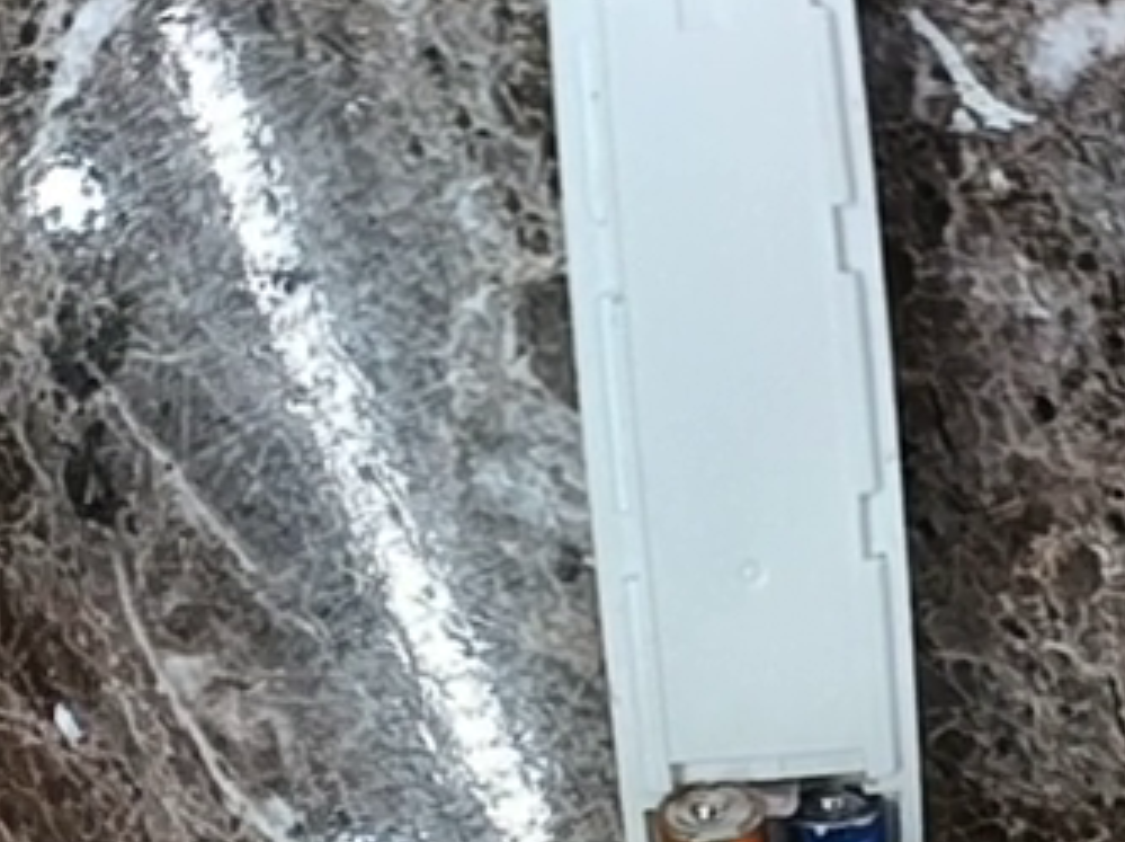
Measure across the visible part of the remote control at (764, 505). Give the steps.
Real size ≈ 2.9 cm
Opposite edges: (592, 521), (901, 493)
Size in the image = √((901 - 592)² + (521 - 493)²) = 310 px
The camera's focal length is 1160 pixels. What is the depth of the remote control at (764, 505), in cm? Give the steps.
Distance from the camera = focal length · real size / size in the image = 1160 · 2.9 / 310 = 10.9 cm
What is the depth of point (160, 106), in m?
0.132
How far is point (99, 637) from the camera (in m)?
0.133
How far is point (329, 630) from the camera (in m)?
0.131
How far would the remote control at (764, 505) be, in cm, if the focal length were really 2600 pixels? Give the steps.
Distance from the camera = focal length · real size / size in the image = 2600 · 2.9 / 310 = 24.3 cm
